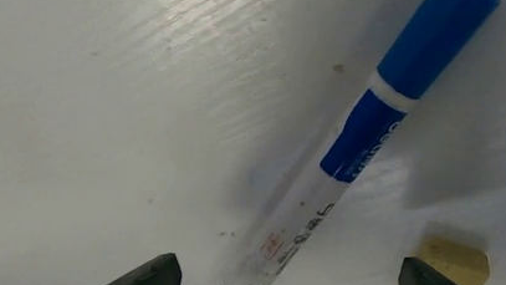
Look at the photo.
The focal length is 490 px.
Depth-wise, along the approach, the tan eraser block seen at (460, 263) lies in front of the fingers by 0.007 m.
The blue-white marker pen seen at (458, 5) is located 0.086 m from the end effector's fingertips.
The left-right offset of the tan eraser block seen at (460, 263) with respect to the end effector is 0.056 m right.
